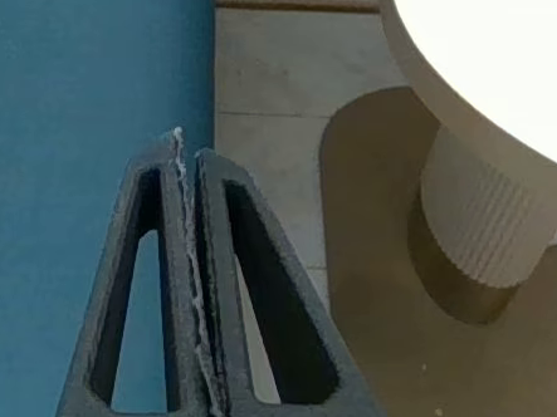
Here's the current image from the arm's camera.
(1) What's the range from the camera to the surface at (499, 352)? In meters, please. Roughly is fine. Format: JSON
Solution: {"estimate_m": 1.23}
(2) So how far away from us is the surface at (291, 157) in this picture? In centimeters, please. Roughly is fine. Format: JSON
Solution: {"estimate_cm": 146}
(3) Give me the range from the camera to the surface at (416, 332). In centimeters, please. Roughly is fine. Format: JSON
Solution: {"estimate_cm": 123}
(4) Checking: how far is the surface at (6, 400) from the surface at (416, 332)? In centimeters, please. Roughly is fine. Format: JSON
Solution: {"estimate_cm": 76}
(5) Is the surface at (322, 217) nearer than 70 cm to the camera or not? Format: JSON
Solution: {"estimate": false}
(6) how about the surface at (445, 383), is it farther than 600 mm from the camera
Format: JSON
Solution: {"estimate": true}
